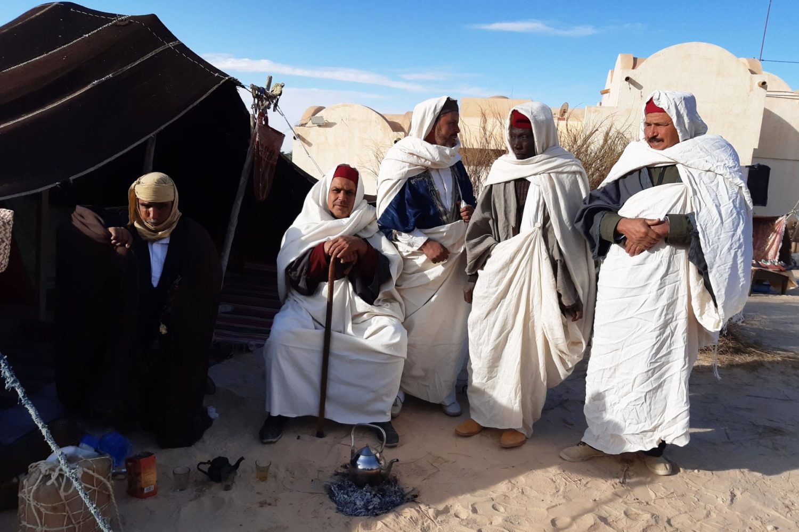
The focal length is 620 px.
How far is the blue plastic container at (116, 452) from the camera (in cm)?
290.0
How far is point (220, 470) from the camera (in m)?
2.926
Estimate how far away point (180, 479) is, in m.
2.854
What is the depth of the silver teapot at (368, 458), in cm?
297.3
